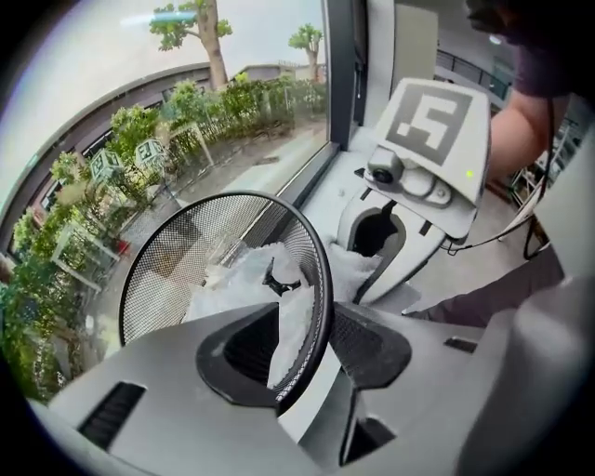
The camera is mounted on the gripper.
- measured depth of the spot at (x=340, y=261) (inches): 5.1
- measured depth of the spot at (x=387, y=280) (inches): 4.1
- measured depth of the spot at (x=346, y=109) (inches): 20.6
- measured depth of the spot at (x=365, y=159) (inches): 25.0
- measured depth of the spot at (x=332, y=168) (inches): 23.6
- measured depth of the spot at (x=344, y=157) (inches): 25.8
